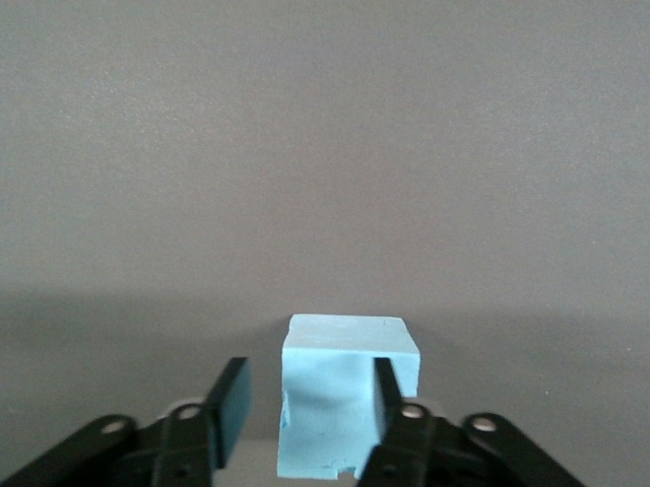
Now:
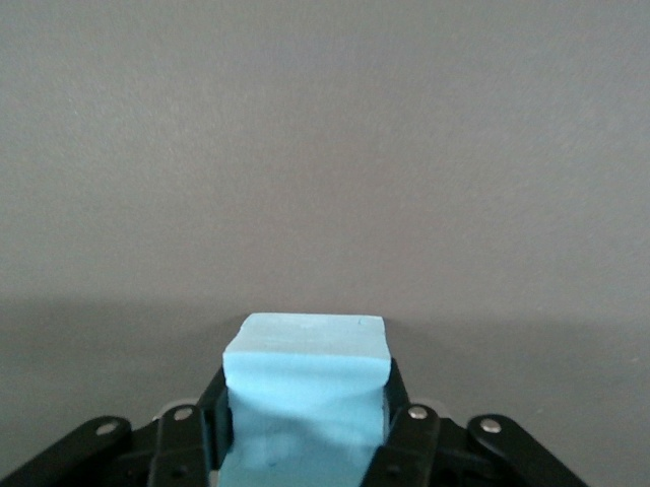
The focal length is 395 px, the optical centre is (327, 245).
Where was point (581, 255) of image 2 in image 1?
[583, 256]
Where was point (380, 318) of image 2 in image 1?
[400, 319]
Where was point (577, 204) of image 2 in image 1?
[580, 211]
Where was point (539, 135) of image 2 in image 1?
[547, 148]
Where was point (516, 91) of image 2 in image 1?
[526, 109]
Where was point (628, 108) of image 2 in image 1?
[626, 123]
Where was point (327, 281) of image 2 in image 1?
[356, 283]
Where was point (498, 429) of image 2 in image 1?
on the gripper
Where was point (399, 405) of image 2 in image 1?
on the gripper
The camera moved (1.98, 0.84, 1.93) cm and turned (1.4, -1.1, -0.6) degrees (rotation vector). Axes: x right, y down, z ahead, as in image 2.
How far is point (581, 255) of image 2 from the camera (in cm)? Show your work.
Same point in image 1: (583, 256)
Lens distortion: small
Without the rotation = (583, 256) rotated by (-1.4, 1.1, 0.6) degrees = (594, 269)
Disparity in y = 269 - 255 = 14 px
Pixels from centre = 269 - 245 = 24 px
Depth = (focal length * move down - pixels from centre * move ahead) / disparity = (395 * 0.84 - 24 * 1.93) / 14 = (331.8 - 46.32) / 14 = 285.48 / 14 = 20.4 cm
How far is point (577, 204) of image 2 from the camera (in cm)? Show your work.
Same point in image 1: (580, 211)
Lens distortion: small
Without the rotation = (580, 211) rotated by (-1.4, 1.1, 0.6) degrees = (591, 223)
Disparity in y = 223 - 204 = 19 px
Pixels from centre = 223 - 245 = -22 px
Depth = (focal length * move down - pixels from centre * move ahead) / disparity = (395 * 0.84 - (-22) * 1.93) / 19 = (331.8 - (-42.46)) / 19 = 374.26 / 19 = 19.7 cm
